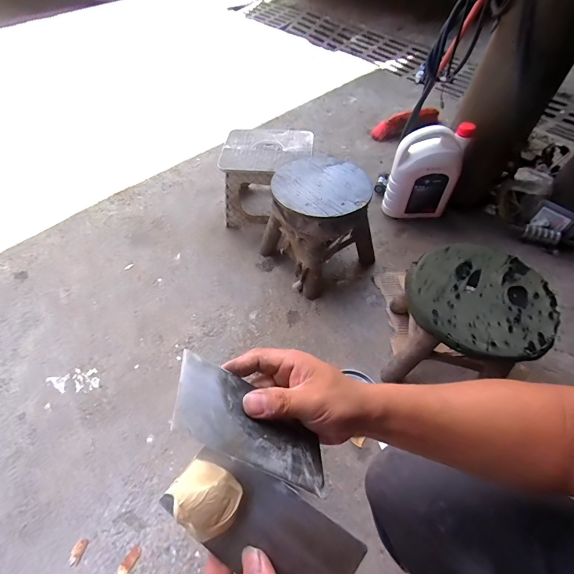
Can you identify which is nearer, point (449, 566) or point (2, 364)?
point (449, 566)

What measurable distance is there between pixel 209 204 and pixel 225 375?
1030mm

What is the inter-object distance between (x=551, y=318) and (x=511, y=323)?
73mm

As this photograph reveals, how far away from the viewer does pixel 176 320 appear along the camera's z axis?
0.916m

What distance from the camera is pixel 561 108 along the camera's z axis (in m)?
1.703

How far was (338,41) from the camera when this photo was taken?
94.50 inches

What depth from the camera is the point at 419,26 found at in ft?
6.992

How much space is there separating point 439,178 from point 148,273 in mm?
924

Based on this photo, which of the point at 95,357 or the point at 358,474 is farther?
the point at 95,357

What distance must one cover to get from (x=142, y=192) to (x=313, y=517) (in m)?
1.276

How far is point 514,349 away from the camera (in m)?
0.573

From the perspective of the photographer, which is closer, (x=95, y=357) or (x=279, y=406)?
(x=279, y=406)

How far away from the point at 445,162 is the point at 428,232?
23.8cm

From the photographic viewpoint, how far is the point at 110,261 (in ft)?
3.448

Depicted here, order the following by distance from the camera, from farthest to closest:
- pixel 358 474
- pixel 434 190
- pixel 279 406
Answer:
pixel 434 190, pixel 358 474, pixel 279 406

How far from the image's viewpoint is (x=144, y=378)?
817mm

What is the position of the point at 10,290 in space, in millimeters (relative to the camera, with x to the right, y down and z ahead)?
(-824, 11, 1006)

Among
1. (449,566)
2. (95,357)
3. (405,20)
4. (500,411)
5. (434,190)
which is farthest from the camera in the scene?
(405,20)

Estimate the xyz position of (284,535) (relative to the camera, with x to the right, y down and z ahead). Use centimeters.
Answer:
(-0.1, 17.0, 23.2)

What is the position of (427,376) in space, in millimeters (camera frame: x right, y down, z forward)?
(338, 216, 814)

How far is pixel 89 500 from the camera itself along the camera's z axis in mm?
673

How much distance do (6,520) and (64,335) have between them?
406 mm

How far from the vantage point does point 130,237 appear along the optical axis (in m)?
1.117
